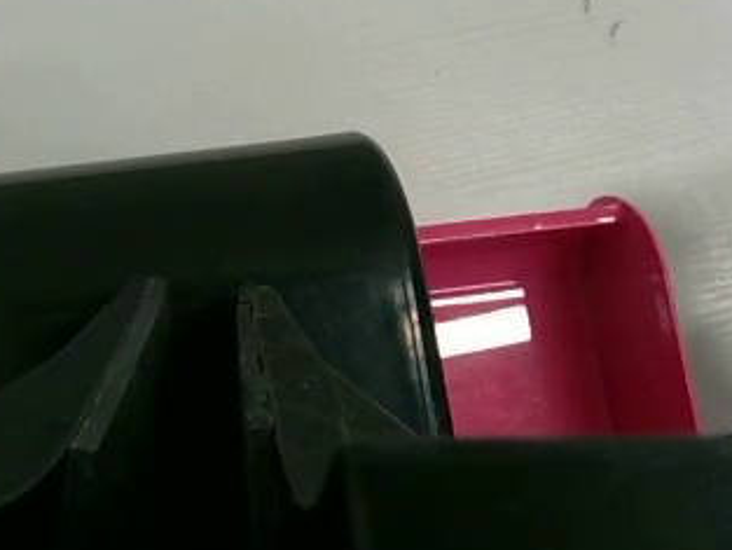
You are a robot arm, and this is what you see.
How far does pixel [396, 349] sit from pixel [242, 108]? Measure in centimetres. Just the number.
20.1
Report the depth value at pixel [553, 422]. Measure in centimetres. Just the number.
33.3
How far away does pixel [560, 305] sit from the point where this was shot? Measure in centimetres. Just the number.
33.9
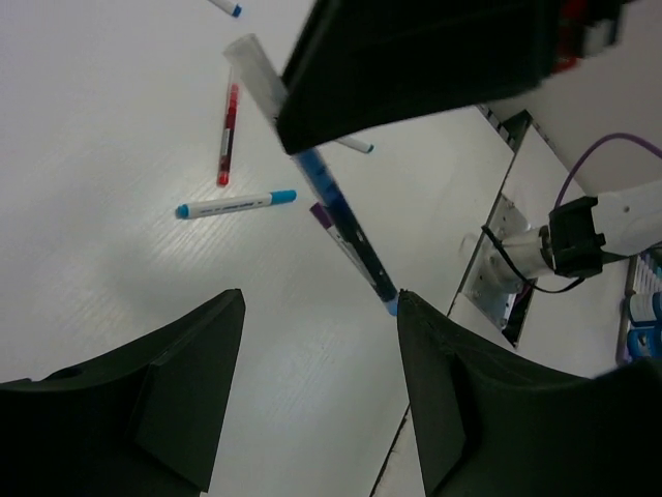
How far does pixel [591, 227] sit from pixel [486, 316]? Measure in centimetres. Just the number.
17.3
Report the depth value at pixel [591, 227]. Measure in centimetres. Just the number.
45.2
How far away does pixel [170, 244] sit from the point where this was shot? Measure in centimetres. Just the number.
35.9
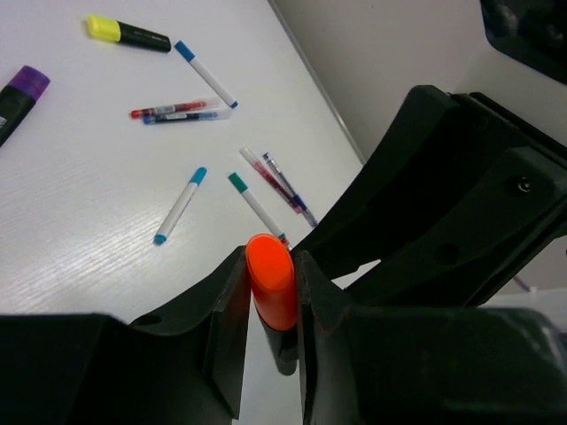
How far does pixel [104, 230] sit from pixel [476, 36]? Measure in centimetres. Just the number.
68.4
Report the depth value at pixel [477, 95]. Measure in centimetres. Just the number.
14.6
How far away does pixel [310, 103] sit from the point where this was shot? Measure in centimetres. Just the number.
70.2
